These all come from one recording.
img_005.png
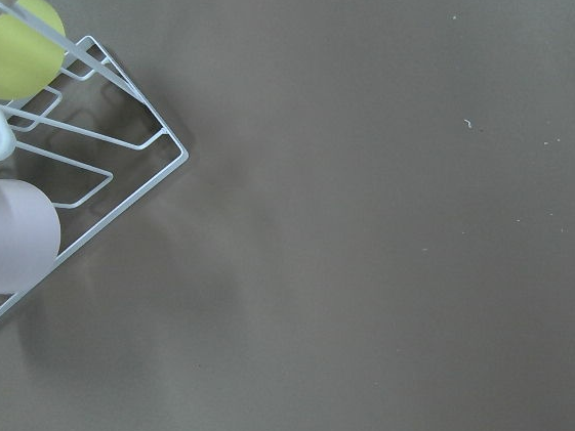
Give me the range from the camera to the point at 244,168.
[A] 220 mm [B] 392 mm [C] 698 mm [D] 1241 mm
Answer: [B]
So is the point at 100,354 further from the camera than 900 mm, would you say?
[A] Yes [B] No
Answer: [B]
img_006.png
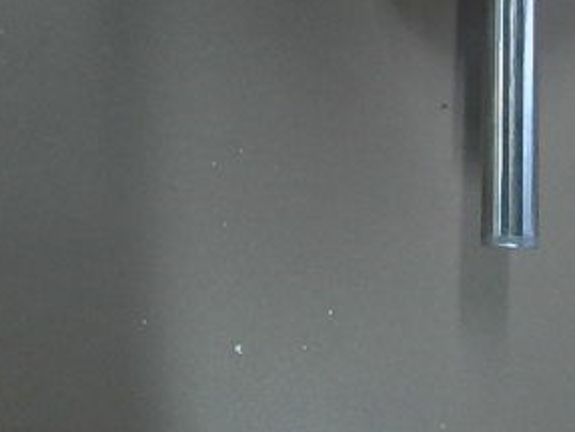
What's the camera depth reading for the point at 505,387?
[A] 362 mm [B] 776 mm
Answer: [A]
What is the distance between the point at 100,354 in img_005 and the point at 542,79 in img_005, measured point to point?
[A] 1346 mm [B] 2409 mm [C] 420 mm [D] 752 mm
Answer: [C]
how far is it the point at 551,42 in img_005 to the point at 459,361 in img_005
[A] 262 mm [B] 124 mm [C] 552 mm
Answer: [A]
